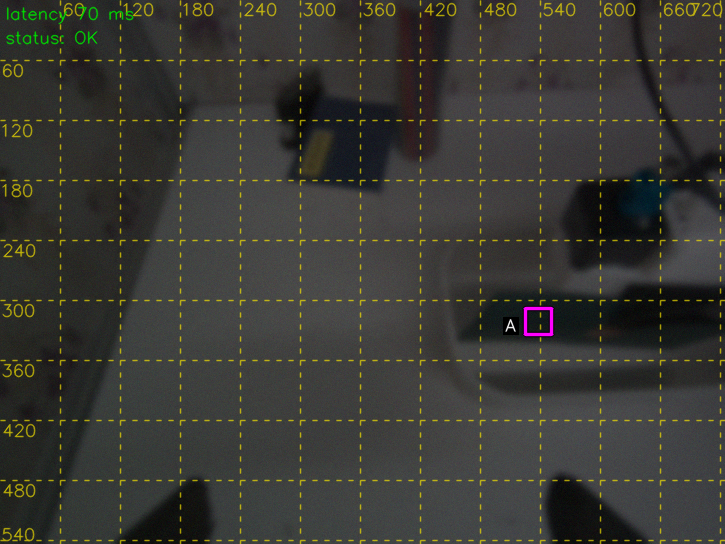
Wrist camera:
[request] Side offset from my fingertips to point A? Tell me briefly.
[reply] Should be 13.3 cm right.
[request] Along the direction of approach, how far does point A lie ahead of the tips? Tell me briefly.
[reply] Approximately 19.6 cm.
